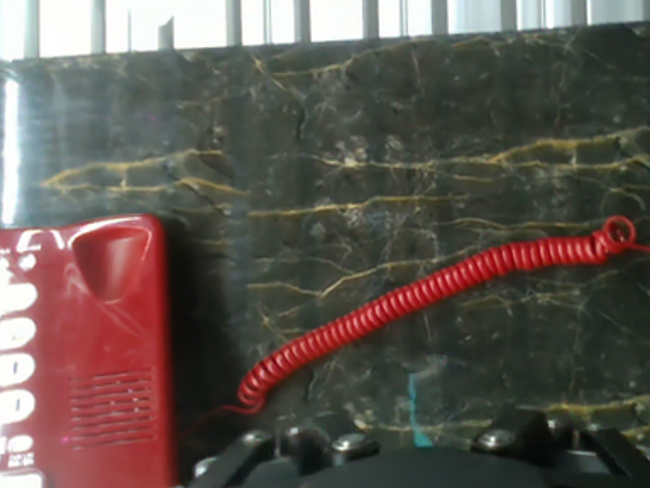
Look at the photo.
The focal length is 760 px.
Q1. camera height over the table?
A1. 432 millimetres.

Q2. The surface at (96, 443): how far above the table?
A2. 42 millimetres.

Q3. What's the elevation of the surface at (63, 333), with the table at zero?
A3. 35 millimetres.

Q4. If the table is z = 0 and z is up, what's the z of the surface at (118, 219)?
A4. 20 millimetres.

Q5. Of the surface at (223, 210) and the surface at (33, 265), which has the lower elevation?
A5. The surface at (223, 210).

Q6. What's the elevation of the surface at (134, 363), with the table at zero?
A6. 35 millimetres.

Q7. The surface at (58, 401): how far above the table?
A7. 41 millimetres.

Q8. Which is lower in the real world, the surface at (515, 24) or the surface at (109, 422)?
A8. The surface at (515, 24).

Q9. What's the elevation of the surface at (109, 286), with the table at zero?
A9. 29 millimetres.

